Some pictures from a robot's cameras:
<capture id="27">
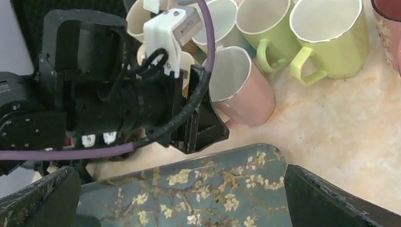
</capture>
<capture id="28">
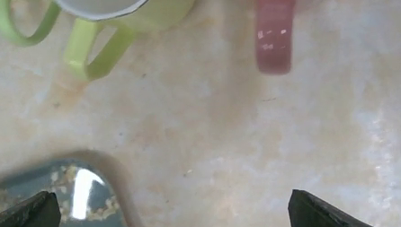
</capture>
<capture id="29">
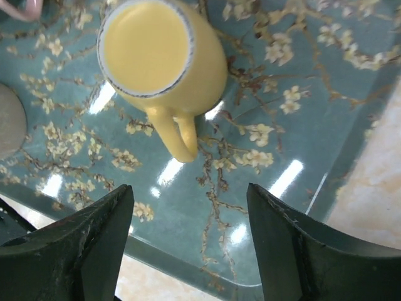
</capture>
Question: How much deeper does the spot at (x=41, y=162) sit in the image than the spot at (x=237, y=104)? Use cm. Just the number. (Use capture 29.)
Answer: 4.2

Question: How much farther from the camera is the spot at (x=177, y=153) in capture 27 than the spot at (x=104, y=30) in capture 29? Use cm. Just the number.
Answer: 44.2

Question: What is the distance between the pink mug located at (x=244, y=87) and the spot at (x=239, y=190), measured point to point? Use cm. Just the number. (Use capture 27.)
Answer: 15.6

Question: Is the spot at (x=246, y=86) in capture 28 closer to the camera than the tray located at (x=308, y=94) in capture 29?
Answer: no

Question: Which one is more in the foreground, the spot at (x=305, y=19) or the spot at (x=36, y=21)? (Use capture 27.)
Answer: spot at (x=305, y=19)

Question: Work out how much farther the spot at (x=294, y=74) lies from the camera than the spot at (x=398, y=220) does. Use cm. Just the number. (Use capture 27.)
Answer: 33.7

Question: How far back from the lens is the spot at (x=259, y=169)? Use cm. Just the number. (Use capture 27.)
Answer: 49.4

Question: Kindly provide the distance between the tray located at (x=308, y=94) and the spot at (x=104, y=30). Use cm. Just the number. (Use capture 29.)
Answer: 17.0

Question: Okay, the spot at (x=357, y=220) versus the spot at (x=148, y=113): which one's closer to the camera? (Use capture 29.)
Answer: spot at (x=148, y=113)

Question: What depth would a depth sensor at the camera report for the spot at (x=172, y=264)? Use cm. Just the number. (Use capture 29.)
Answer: 27.1

